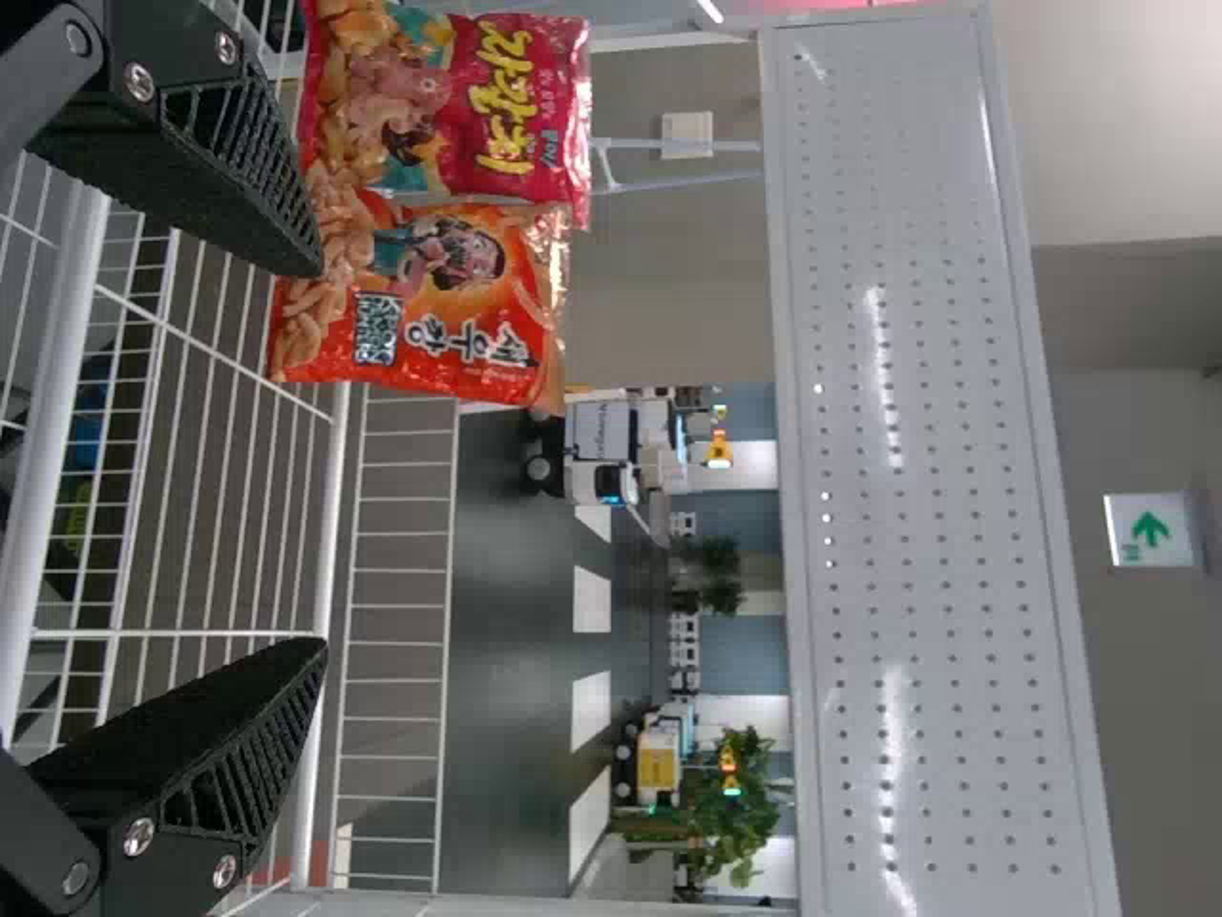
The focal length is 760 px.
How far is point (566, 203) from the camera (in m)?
0.604
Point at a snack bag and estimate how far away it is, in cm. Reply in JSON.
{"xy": [440, 104], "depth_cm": 55.3}
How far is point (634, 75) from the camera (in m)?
1.839
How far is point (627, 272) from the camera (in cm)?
174.1
